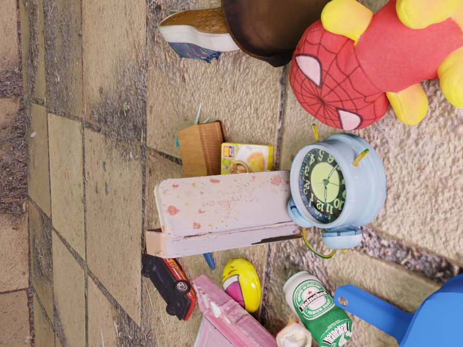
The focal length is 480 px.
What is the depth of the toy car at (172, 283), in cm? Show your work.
Endpoints: (143, 253), (187, 320)
Real size ≈ 16.8 cm
Size in the image = √((187 − 143)² + (320 − 253)²) = 80 px
Distance = focal length × real size / size in the image = 480 × 16.8 / 80 = 100.8 cm
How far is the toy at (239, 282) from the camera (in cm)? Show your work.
Endpoints: (245, 259), (245, 310)
Real size ≈ 8.3 cm
Size in the image = 310 − 259 = 51 px
Distance = focal length × real size / size in the image = 480 × 8.3 / 51 = 78.1 cm
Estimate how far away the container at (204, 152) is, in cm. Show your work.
Endpoints: (200, 123), (200, 176)
Real size ≈ 9.0 cm
Size in the image = 176 − 123 = 53 px
Distance = focal length × real size / size in the image = 480 × 9.0 / 53 = 81.5 cm
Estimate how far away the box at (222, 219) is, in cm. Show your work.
Endpoints: (145, 240), (300, 228)
Real size ≈ 20.6 cm
Size in the image = √((300 − 145)² + (240 − 228)²) = 155 px
Distance = focal length × real size / size in the image = 480 × 20.6 / 155 = 63.8 cm
